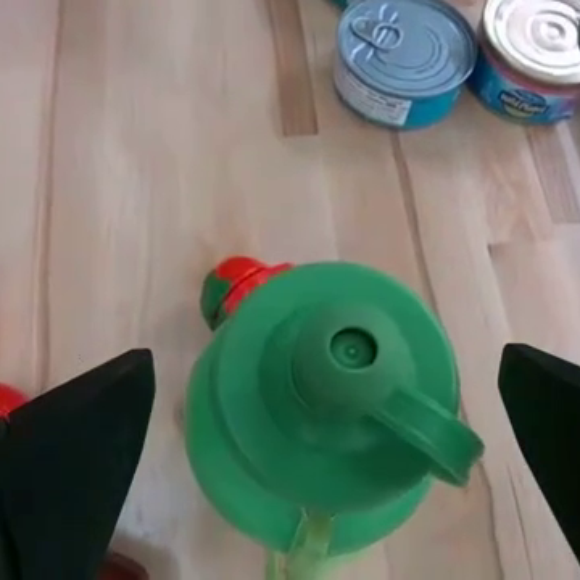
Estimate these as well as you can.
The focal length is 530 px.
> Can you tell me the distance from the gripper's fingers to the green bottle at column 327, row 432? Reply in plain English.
Straight-line range from the fingertips to the green bottle at column 327, row 432: 22mm.
